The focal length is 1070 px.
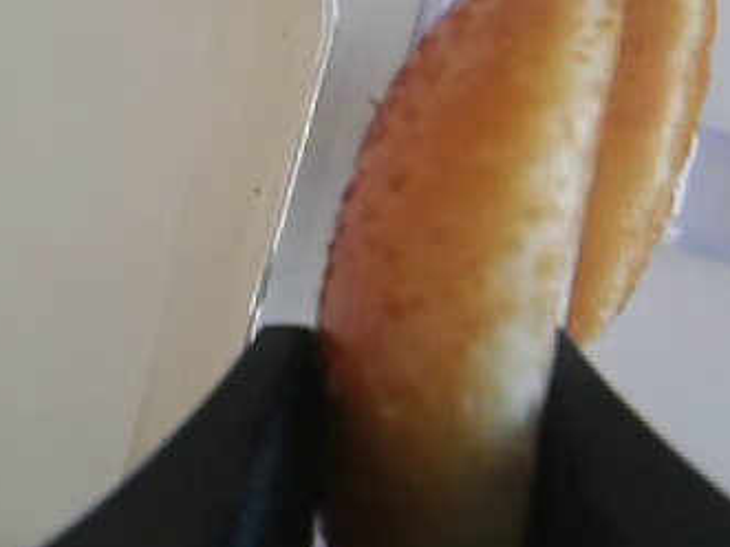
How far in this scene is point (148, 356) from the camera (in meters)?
0.302

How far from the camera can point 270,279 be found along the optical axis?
0.982ft

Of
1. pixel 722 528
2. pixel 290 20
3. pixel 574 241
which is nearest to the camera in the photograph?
pixel 722 528

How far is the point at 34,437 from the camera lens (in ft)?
1.009

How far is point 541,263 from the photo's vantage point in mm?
97

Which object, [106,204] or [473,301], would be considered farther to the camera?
[106,204]

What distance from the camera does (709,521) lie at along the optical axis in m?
0.080

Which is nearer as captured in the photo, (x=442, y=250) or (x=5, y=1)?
(x=442, y=250)

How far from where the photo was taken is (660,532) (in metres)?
0.078

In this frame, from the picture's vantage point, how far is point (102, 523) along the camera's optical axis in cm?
8.1

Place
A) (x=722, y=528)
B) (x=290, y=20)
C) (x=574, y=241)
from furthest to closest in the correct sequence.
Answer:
(x=290, y=20) > (x=574, y=241) > (x=722, y=528)

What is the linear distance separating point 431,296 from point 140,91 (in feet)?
0.707

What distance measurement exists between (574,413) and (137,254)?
0.220 metres

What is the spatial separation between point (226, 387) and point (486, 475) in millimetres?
26

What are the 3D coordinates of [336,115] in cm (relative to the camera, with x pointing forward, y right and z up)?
(29.4, -0.8, 4.3)

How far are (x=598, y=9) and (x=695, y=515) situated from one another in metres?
0.055

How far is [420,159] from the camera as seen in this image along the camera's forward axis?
105mm

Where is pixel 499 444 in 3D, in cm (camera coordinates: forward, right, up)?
(9.7, 1.2, -1.5)

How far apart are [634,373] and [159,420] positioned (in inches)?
5.11

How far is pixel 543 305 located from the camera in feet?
0.317

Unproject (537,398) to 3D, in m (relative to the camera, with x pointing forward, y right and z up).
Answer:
(0.099, 0.016, -0.011)

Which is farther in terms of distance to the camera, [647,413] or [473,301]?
[647,413]

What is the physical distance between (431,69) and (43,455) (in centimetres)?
22.8
